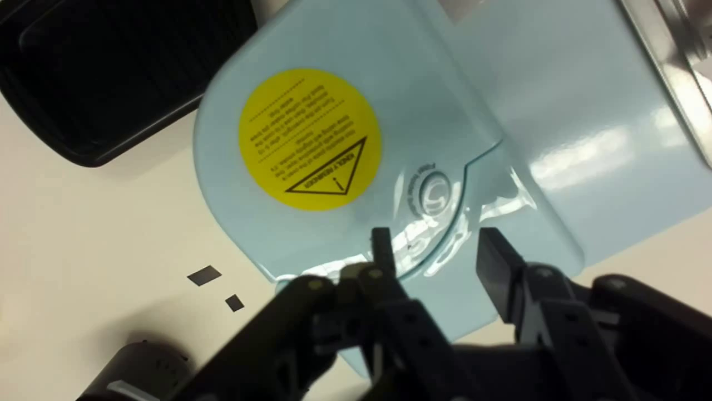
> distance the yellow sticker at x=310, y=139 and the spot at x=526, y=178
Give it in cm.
9.6
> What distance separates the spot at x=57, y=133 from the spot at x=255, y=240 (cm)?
32.4
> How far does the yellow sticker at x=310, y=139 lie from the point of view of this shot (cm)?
18.1
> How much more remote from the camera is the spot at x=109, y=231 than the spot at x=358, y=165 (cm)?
28.6
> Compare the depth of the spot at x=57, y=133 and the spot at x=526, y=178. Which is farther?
spot at x=57, y=133
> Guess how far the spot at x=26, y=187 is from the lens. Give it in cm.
45.6
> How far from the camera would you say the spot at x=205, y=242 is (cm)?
46.2
